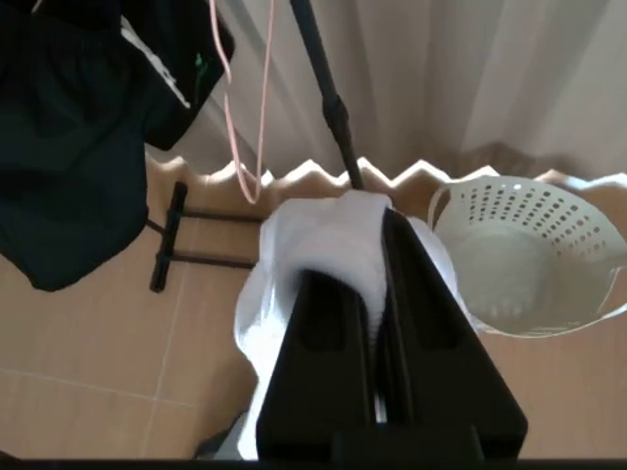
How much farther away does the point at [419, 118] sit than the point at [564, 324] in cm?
17.6

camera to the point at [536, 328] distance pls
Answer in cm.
109.2

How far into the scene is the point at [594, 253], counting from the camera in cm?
102.2

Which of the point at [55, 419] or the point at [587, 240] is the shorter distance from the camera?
point at [587, 240]

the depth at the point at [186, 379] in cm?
138.1

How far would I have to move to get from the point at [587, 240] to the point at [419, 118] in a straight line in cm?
53.9

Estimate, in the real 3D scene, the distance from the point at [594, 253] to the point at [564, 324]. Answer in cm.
19.9

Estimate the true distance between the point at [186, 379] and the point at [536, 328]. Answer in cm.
106.3

